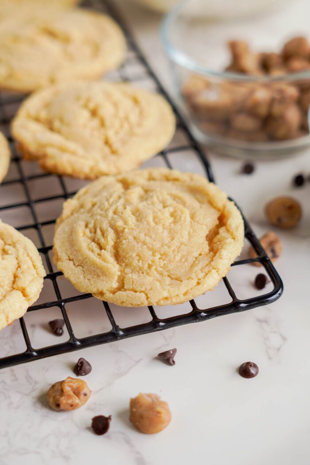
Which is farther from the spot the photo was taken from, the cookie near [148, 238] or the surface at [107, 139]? The surface at [107, 139].
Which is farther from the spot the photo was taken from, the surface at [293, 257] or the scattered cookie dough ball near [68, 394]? The surface at [293, 257].
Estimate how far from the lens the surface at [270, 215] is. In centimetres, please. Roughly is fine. 38 cm.
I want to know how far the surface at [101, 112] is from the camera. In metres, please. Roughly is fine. 0.39 m.
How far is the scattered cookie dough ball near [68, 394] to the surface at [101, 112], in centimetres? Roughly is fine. 15 cm.
